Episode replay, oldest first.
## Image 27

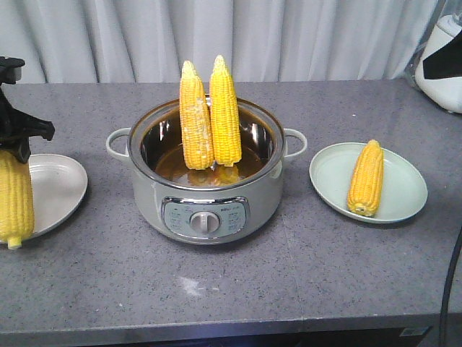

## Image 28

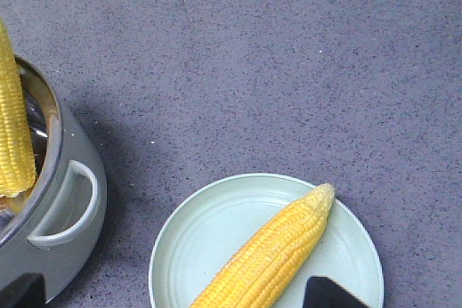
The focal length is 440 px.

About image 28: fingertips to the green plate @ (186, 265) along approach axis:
10.2 in
